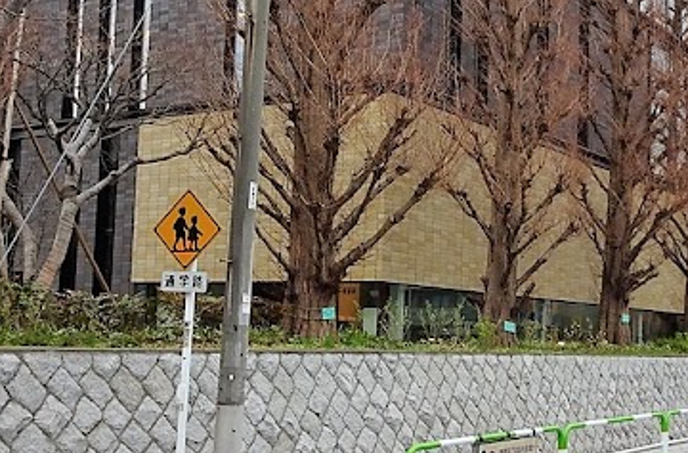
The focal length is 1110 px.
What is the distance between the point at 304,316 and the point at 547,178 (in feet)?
49.3

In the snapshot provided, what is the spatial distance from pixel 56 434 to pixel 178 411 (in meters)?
1.23

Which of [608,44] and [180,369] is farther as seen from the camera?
[608,44]

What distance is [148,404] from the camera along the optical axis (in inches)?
435

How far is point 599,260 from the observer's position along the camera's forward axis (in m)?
35.9

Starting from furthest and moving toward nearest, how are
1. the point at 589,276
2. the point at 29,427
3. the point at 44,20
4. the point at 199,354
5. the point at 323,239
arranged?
the point at 589,276 > the point at 44,20 > the point at 323,239 > the point at 199,354 > the point at 29,427

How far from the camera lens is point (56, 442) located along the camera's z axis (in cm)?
1002

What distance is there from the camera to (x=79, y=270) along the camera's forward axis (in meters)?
33.4

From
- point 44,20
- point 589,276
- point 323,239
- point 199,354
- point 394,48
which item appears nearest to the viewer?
point 199,354

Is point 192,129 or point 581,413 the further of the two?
point 192,129

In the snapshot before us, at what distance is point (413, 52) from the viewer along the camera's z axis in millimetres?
18409

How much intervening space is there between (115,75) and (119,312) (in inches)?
397

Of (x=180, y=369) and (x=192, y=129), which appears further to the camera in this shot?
(x=192, y=129)

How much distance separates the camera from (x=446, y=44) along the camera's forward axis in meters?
24.0

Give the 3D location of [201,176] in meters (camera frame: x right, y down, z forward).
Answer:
(-3.74, -1.33, 29.40)

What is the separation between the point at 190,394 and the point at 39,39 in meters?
14.5

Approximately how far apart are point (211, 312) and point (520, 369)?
17.2ft

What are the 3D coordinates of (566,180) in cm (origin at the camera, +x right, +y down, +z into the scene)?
(481, -99, 2363)

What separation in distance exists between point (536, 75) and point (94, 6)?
14880 mm

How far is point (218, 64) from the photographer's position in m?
22.8

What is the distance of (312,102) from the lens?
1669 centimetres

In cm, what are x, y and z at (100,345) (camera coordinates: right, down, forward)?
(-250, 121, 1162)

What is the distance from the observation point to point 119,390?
1074cm
